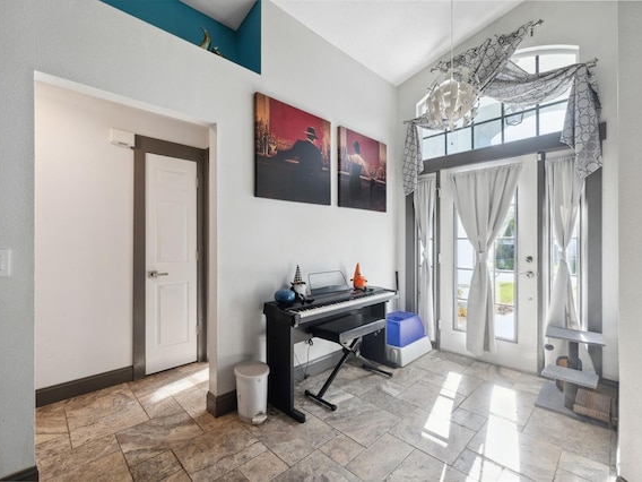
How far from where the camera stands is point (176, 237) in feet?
10.2

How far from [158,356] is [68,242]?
1.34m

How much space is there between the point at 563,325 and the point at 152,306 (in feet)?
13.1

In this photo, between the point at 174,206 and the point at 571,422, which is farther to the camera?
the point at 174,206

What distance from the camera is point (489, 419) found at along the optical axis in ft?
7.05

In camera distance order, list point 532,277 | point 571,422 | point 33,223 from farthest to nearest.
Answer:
point 532,277 → point 571,422 → point 33,223

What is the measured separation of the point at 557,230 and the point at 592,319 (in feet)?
2.75

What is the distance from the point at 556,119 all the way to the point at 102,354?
4.82 metres

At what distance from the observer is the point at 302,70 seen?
9.36 ft

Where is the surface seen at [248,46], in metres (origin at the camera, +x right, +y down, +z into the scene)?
(-0.68, -1.83, 2.74)

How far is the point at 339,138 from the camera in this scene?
3.18 m

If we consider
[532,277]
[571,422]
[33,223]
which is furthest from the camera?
[532,277]

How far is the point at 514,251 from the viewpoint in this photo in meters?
2.95

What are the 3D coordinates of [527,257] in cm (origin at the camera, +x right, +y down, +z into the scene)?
(211, 17, 285)

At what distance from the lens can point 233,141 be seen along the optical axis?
236 centimetres

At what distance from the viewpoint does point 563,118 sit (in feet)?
8.83

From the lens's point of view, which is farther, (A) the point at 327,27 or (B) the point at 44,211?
(A) the point at 327,27

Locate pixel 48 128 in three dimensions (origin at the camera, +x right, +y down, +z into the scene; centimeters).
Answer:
(-221, -91, 241)

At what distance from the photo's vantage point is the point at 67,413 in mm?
2286

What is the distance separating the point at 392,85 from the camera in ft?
12.9

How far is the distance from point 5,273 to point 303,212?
2.01 metres

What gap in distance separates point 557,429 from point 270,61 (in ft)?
12.2

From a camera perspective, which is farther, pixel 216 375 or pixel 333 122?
pixel 333 122
